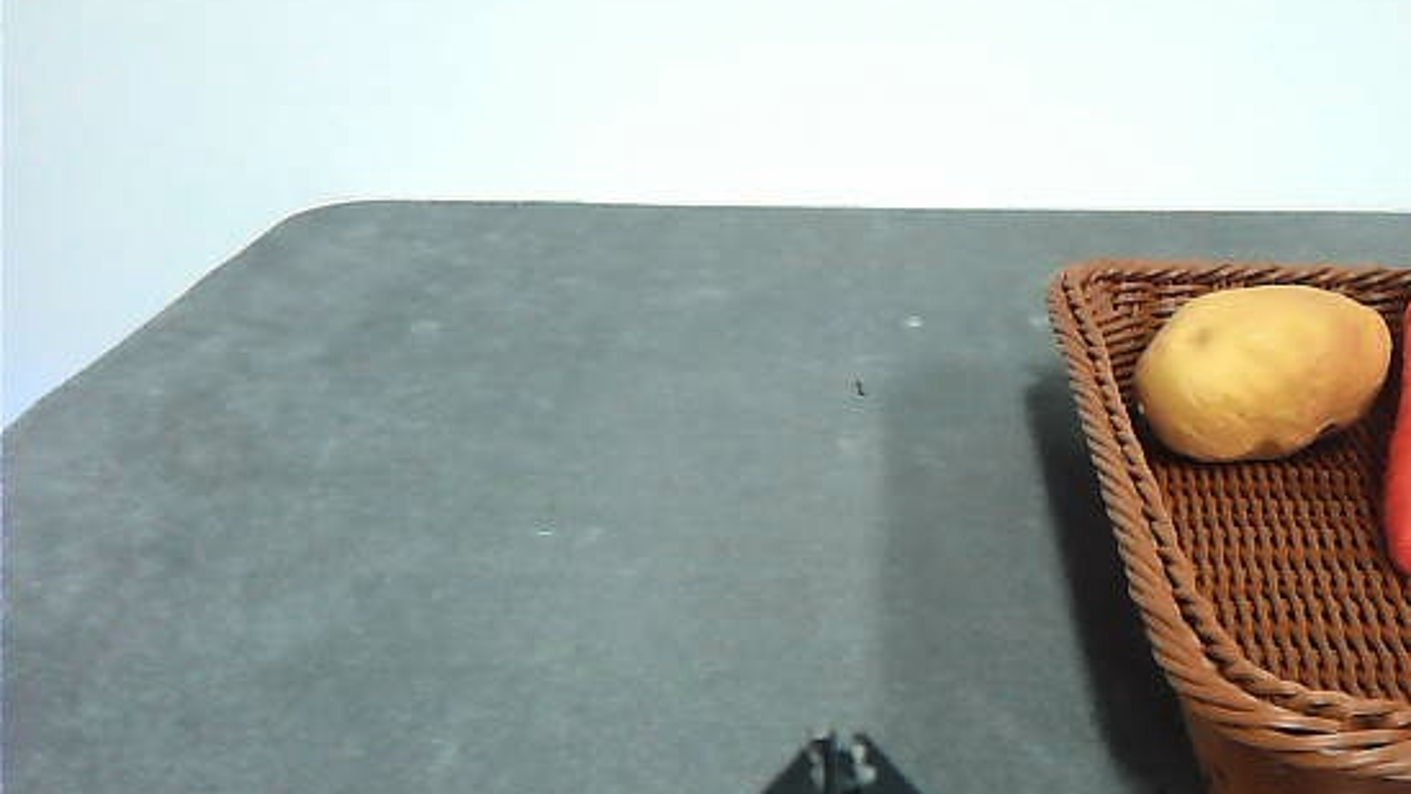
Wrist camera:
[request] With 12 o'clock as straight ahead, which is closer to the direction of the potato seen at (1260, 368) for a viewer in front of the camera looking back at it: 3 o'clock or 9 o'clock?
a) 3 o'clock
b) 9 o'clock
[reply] b) 9 o'clock
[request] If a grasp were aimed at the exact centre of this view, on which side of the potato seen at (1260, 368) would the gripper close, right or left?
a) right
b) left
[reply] b) left
